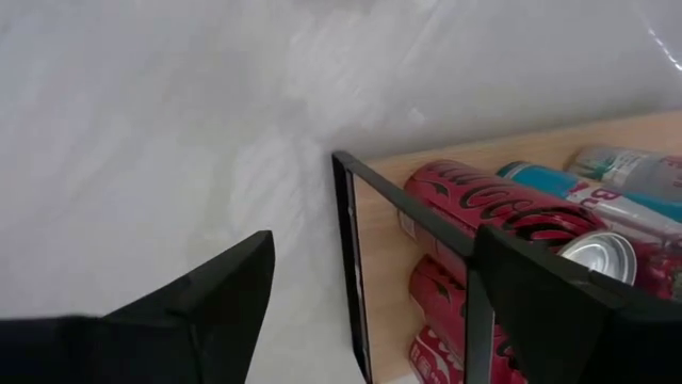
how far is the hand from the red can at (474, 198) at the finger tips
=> 9.0 cm
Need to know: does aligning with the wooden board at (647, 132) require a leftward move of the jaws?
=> No
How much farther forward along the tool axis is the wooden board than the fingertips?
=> 20.0 cm
